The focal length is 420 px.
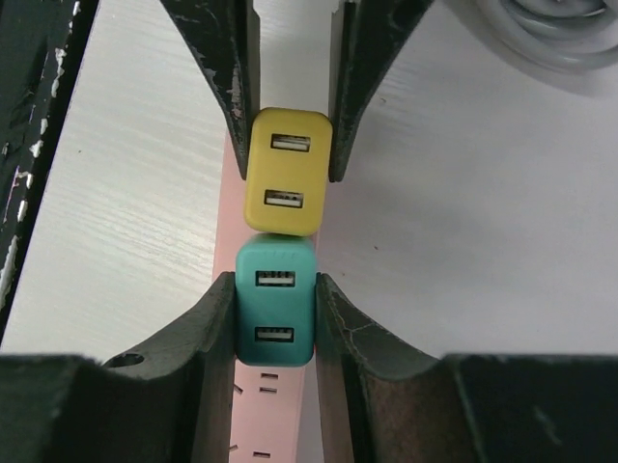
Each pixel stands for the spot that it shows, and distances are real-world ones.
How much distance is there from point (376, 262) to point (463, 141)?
70mm

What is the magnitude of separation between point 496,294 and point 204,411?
0.574ft

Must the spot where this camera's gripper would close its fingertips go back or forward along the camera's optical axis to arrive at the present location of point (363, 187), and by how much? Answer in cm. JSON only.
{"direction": "forward", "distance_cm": 5.6}

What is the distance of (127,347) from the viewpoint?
0.700 feet

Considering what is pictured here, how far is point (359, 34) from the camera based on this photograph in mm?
104

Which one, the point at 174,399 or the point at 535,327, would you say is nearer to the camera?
the point at 174,399

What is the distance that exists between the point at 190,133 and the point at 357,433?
0.18 m

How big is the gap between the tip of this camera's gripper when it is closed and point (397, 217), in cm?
8.2

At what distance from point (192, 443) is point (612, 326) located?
21.6 centimetres

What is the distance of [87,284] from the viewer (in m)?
0.21

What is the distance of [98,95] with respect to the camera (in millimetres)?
205

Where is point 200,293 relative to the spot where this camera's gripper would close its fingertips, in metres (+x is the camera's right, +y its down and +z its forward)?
(-0.044, 0.015, 0.061)

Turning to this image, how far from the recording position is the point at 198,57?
10.9 cm

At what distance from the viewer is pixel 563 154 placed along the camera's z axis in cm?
20.1

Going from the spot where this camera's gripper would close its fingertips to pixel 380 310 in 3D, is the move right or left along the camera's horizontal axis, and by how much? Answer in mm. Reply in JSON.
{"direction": "right", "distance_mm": 47}

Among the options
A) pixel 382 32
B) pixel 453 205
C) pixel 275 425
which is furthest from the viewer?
pixel 453 205

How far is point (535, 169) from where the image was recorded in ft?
0.66

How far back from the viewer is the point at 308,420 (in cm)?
21.3

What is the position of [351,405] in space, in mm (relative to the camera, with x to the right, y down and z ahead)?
(6, 25, 60)

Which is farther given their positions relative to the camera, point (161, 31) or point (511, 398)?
point (161, 31)

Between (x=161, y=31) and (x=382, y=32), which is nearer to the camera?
(x=382, y=32)

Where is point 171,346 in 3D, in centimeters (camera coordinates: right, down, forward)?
(-2.7, 2.3, 8.0)

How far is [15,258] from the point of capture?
212 mm

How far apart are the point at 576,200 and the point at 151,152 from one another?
0.676 ft

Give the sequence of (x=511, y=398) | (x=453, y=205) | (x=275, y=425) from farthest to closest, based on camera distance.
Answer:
(x=453, y=205), (x=275, y=425), (x=511, y=398)

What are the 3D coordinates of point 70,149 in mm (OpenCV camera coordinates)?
(-124, -43, 207)

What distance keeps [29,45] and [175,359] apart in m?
0.21
